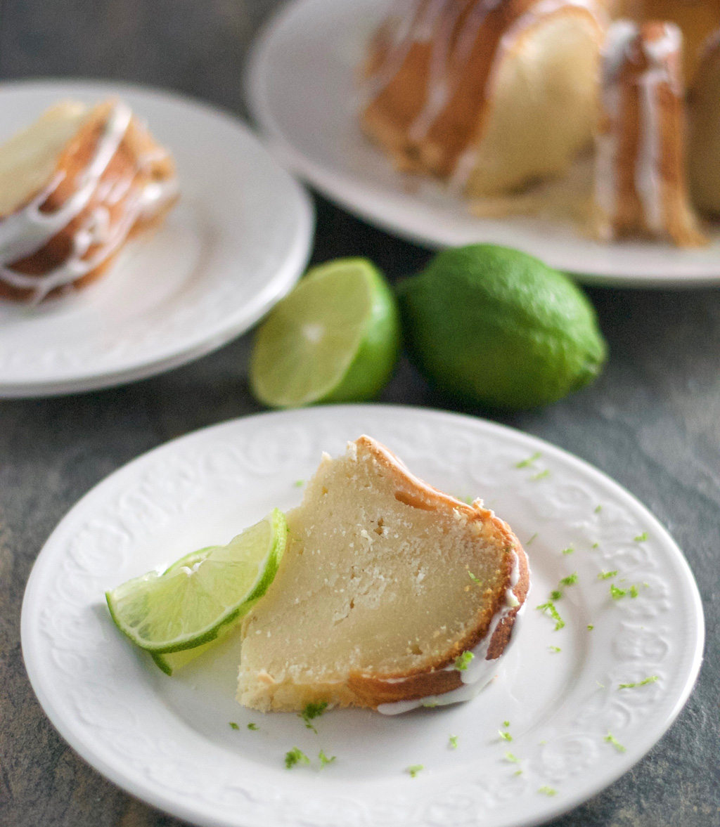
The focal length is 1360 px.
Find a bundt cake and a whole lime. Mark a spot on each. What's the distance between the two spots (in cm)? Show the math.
Bundt cake: at (382, 593), depth ~ 35.4 cm
Whole lime: at (500, 328), depth ~ 43.3 cm
Offset in the image plane ~ 8.4 cm
Depth offset = 43.3 - 35.4 = 7.9 cm
Total distance = sqrt(offset in the image plane**2 + depth offset**2) = sqrt(8.4**2 + 7.9**2) = 11.5 cm
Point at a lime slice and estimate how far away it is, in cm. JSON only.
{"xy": [200, 589], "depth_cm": 35.5}
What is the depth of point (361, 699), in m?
0.346
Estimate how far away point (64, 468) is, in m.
0.437
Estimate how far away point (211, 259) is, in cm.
51.1
